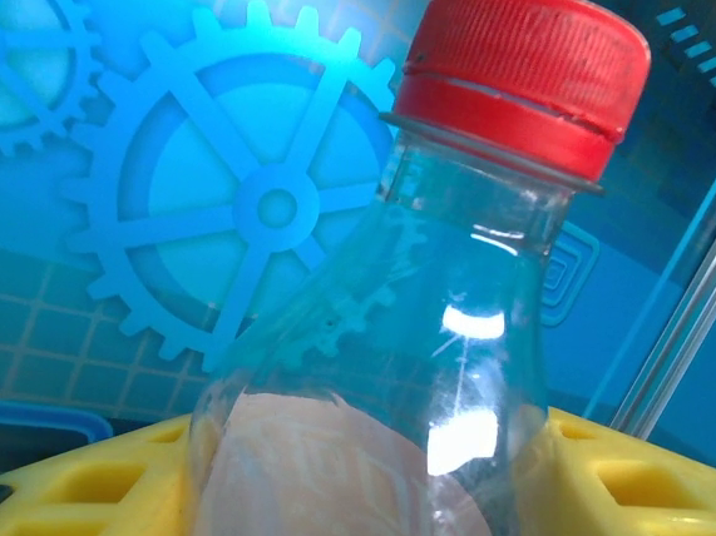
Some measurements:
**Question:** What's the as-the-crow-flies distance from pixel column 374, row 227 to pixel column 484, row 516? [inches]
**Answer:** About 1.7 inches, straight-line.

**Question:** Next, the distance between pixel column 171, row 410 and pixel column 482, row 216. [inches]
**Answer:** About 15.3 inches.

**Question:** what depth is pixel column 484, row 516 at
[inches]
**Answer:** It's roughly 2.4 inches from the lens.

**Question:** Which of pixel column 374, row 227 and pixel column 177, row 343 is at the front, depth-wise?
**Answer:** Going with pixel column 374, row 227.

**Question:** Now determine: pixel column 171, row 410 or pixel column 482, row 216, which is farther from the camera?
**Answer:** It's pixel column 171, row 410.

